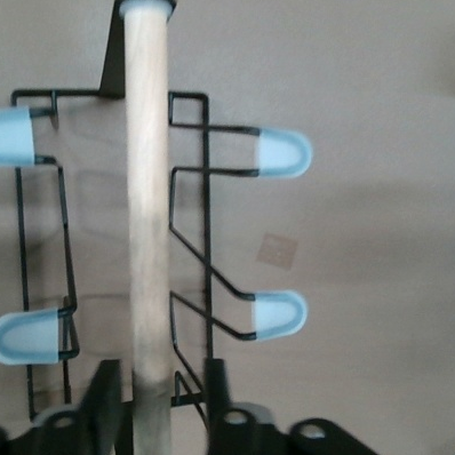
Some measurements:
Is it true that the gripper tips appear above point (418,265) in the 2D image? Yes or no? no
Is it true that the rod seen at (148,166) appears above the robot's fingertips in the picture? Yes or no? yes
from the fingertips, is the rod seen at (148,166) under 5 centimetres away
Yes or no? no
